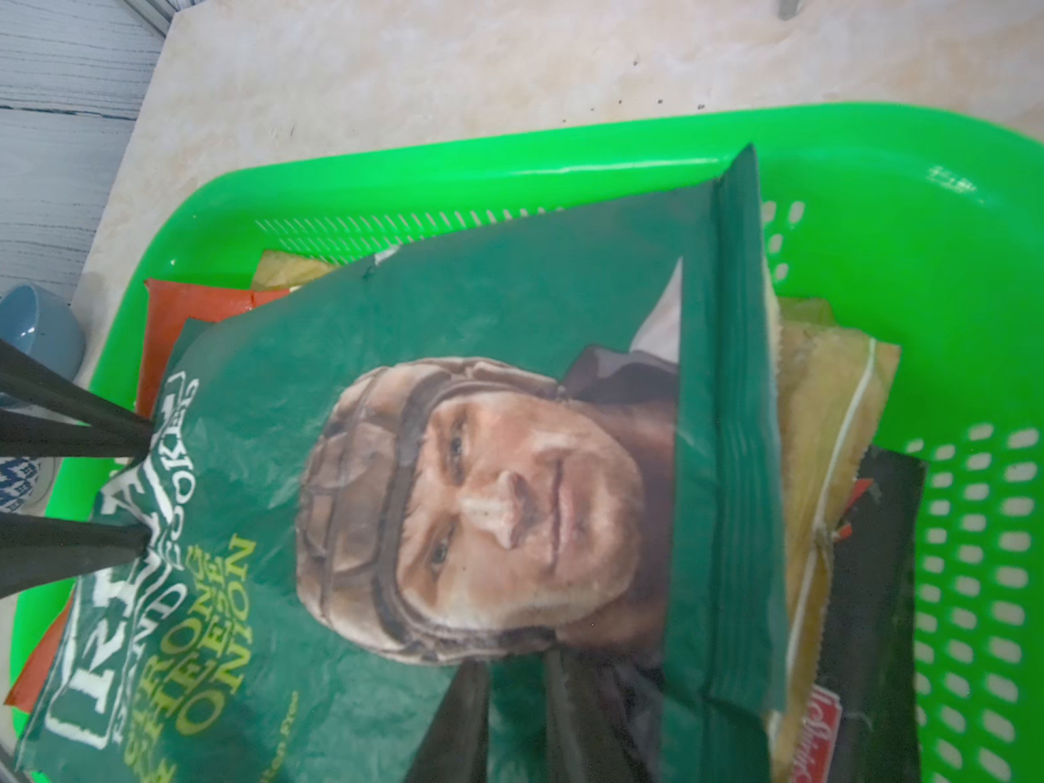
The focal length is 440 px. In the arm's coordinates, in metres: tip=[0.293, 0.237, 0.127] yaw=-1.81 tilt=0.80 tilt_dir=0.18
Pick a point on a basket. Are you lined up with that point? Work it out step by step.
Basket: at (1021, 272)
Going straight down, the gripper lands at: (524, 666)
Gap right in the picture ≈ 0.106 m
Gap up in the picture ≈ 0.078 m
Picture right, in the arm's axes = (cos(yaw), sin(yaw)) = (cos(-1.81), sin(-1.81)) = (-0.237, -0.972)
Picture up, in the arm's axes = (-sin(yaw), cos(yaw)) = (0.972, -0.237)
Move = gap right · picture right + gap up · picture up = 0.106 · (-0.237, -0.972) + 0.078 · (0.972, -0.237) = (0.051, -0.122) m
Goal = tip + move = (0.293, 0.237) + (0.051, -0.122) = (0.344, 0.115) m
Length of the move = √(0.051² + (-0.122)²) = 0.132 m
Lined up (within 0.02 m)? 0.132 ≥ 0.02, so no
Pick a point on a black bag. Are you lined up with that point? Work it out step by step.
Black bag: at (872, 610)
Going straight down, the gripper lands at: (524, 666)
Gap right in the picture ≈ 0.075 m
Gap up in the picture ≈ 0.011 m
Picture right, in the arm's axes = (cos(yaw), sin(yaw)) = (cos(-1.81), sin(-1.81)) = (-0.237, -0.972)
Picture up, in the arm's axes = (-sin(yaw), cos(yaw)) = (0.972, -0.237)
Move = gap right · picture right + gap up · picture up = 0.075 · (-0.237, -0.972) + 0.011 · (0.972, -0.237) = (-0.007, -0.076) m
Goal = tip + move = (0.293, 0.237) + (-0.007, -0.076) = (0.286, 0.161) m
Length of the move = √((-0.007)² + (-0.076)²) = 0.076 m
Lined up (within 0.02 m)? 0.076 ≥ 0.02, so no
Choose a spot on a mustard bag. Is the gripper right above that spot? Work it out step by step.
Mustard bag: at (829, 406)
Going straight down, the gripper lands at: (524, 666)
Gap right in the picture ≈ 0.072 m
Gap up in the picture ≈ 0.058 m
Picture right, in the arm's axes = (cos(yaw), sin(yaw)) = (cos(-1.81), sin(-1.81)) = (-0.237, -0.972)
Picture up, in the arm's axes = (-sin(yaw), cos(yaw)) = (0.972, -0.237)
Move = gap right · picture right + gap up · picture up = 0.072 · (-0.237, -0.972) + 0.058 · (0.972, -0.237) = (0.039, -0.084) m
Goal = tip + move = (0.293, 0.237) + (0.039, -0.084) = (0.332, 0.153) m
Length of the move = √(0.039² + (-0.084)²) = 0.093 m
Lined up (within 0.02 m)? 0.093 ≥ 0.02, so no
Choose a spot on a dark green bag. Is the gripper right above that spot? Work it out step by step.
Dark green bag: at (280, 352)
Going straight down, the gripper lands at: (524, 666)
Gap right in the picture ≈ -0.098 m
Gap up in the picture ≈ 0.086 m
Picture right, in the arm's axes = (cos(yaw), sin(yaw)) = (cos(-1.81), sin(-1.81)) = (-0.237, -0.972)
Picture up, in the arm's axes = (-sin(yaw), cos(yaw)) = (0.972, -0.237)
Move = gap right · picture right + gap up · picture up = -0.098 · (-0.237, -0.972) + 0.086 · (0.972, -0.237) = (0.107, 0.075) m
Goal = tip + move = (0.293, 0.237) + (0.107, 0.075) = (0.400, 0.312) m
Length of the move = √(0.107² + 0.075²) = 0.131 m
Lined up (within 0.02 m)? 0.131 ≥ 0.02, so no
